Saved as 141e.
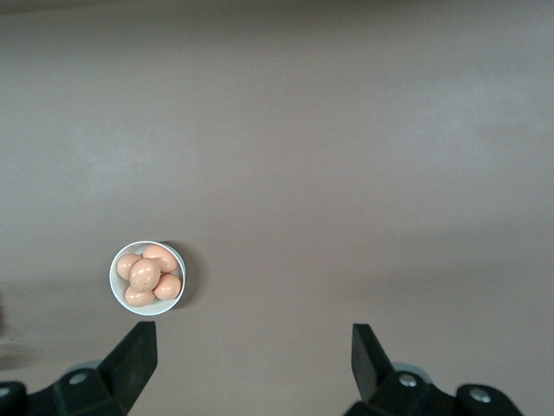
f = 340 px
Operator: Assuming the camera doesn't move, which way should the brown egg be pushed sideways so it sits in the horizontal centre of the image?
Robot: Right.
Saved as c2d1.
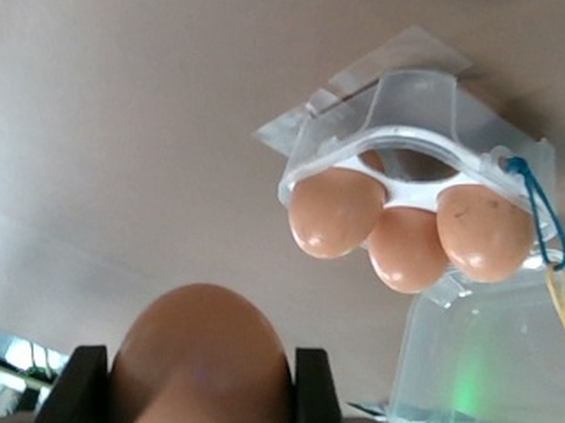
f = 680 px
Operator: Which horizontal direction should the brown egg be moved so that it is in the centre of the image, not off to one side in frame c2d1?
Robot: Left.
